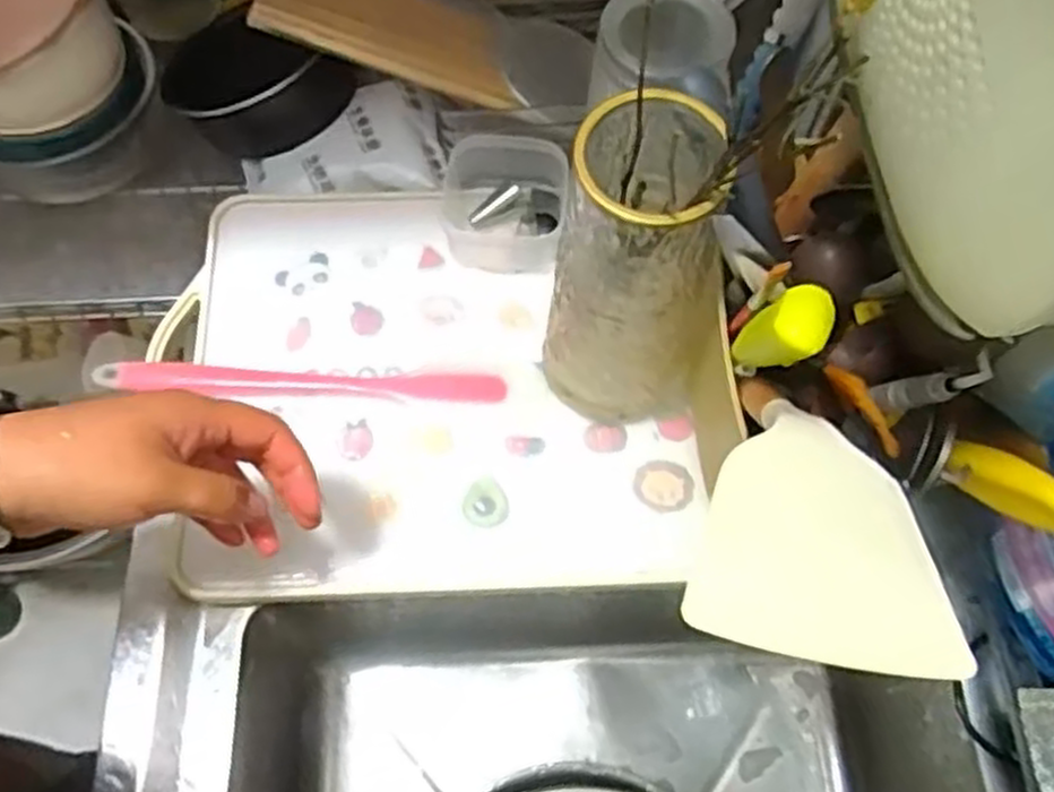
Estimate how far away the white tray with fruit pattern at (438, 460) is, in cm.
54.0
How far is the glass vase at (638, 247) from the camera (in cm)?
44.7
